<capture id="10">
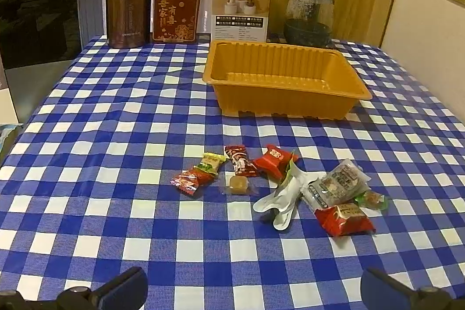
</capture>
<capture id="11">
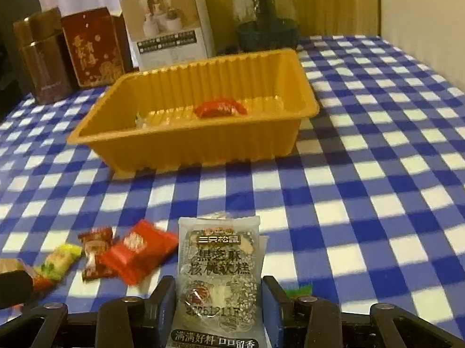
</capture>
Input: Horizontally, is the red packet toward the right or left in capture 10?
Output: Right
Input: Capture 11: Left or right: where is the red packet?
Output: Left
